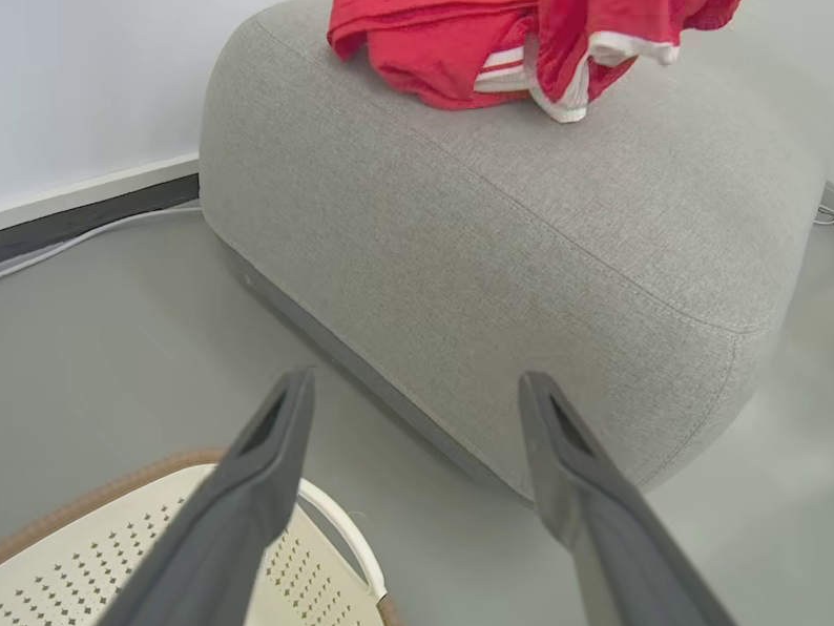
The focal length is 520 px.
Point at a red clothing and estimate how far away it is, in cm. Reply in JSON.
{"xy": [503, 45], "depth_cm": 34.2}
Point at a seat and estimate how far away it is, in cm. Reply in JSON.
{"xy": [525, 250], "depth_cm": 33.5}
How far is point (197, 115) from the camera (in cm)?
61.2
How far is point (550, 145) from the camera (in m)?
0.36
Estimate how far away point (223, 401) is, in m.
0.51
